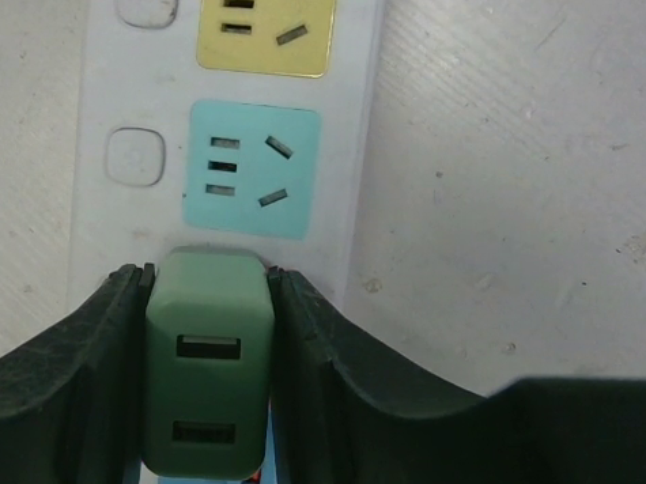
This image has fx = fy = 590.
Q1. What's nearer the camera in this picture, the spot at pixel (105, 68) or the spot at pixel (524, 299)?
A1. The spot at pixel (105, 68)

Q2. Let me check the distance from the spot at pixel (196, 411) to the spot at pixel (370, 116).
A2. 10.1 cm

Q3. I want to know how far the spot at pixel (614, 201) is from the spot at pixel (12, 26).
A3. 19.6 cm

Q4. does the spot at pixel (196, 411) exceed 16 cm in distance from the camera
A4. No

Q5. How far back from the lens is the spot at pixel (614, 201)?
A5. 17.9 cm

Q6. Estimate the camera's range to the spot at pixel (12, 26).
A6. 18.5 cm

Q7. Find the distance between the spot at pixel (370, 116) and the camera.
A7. 18.0 cm

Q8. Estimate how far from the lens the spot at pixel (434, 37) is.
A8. 17.4 cm

